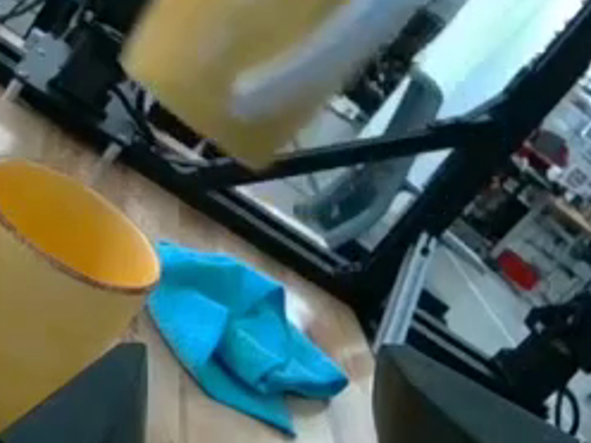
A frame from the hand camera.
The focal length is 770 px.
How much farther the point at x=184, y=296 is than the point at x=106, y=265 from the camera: 19.4 cm.
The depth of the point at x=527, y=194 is 433.5 cm.
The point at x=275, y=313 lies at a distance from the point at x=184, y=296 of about 8.1 cm.
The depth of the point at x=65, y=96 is 73.9 cm.
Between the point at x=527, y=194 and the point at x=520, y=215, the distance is 12.1 cm.
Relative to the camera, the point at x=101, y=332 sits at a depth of 30.8 cm.
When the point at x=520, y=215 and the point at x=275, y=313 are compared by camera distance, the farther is the point at x=520, y=215.
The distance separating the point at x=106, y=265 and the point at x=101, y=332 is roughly 4.4 cm.
